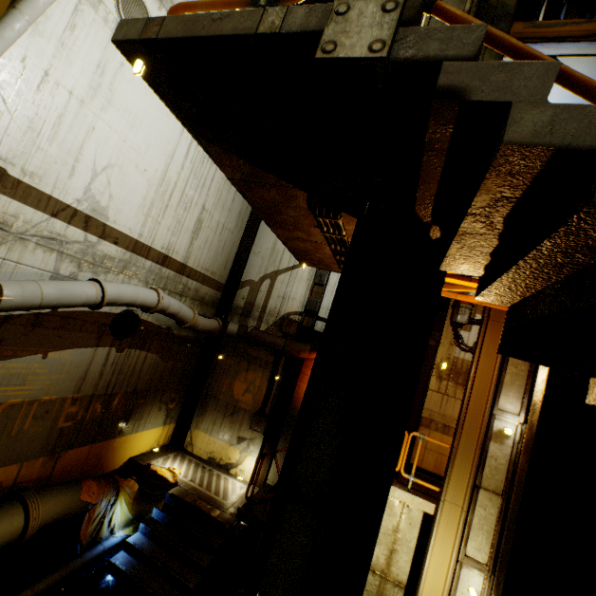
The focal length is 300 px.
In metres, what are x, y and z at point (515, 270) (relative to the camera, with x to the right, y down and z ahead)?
(1.60, -0.20, 2.23)

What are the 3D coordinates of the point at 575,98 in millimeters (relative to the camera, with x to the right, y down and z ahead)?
(4849, -3494, 5332)

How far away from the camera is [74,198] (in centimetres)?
618

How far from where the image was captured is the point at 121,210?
719 cm

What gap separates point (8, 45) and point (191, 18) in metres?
4.18

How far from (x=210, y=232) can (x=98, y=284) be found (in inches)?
192

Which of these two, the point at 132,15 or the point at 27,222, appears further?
the point at 132,15

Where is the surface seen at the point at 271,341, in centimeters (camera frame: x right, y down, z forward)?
(-89, 145, 1023)

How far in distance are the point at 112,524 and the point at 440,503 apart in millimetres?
7830

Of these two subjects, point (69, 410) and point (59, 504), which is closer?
point (59, 504)

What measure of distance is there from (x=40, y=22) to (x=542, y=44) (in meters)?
8.05

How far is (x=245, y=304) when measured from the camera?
11709 mm

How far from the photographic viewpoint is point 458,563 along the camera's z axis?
20.0ft

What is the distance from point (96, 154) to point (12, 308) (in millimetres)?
3595

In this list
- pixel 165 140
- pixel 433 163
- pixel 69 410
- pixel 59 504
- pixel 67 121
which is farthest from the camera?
pixel 165 140

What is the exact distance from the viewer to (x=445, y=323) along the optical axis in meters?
9.57

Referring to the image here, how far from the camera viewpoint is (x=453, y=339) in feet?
30.9

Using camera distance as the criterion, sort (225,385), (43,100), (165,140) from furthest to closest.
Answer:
(225,385), (165,140), (43,100)

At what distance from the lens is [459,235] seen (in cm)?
249

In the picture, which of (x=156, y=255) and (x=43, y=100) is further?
(x=156, y=255)

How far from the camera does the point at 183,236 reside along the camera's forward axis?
923 cm

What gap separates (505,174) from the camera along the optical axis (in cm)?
167

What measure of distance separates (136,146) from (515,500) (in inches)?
365
